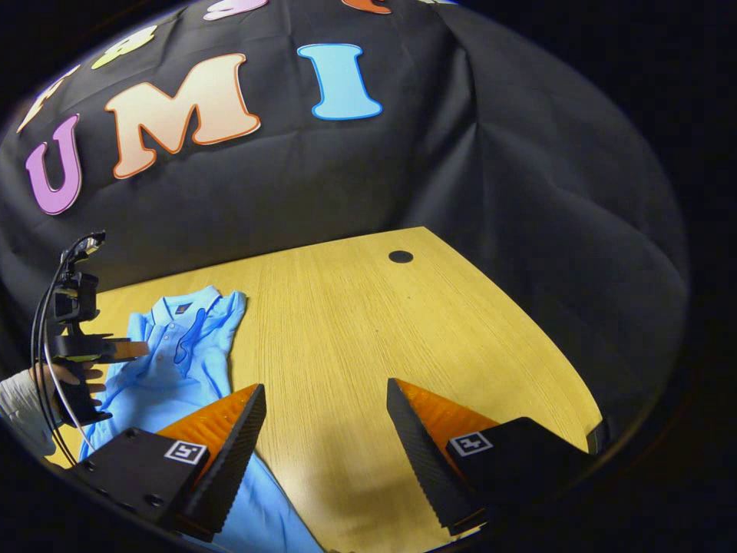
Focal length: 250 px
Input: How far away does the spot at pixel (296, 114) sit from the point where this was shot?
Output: Close to 0.404 meters.
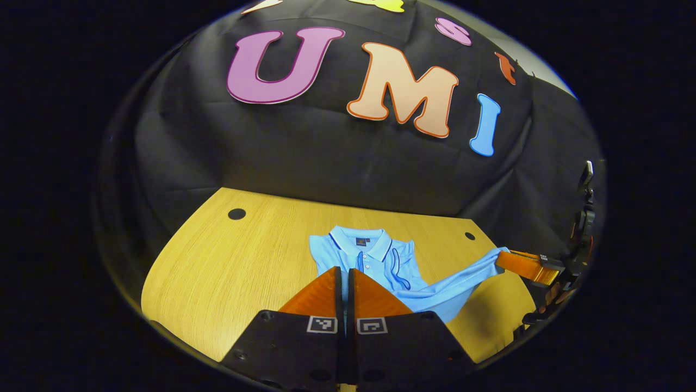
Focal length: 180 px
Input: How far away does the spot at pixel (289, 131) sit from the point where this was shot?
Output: Close to 0.403 meters.
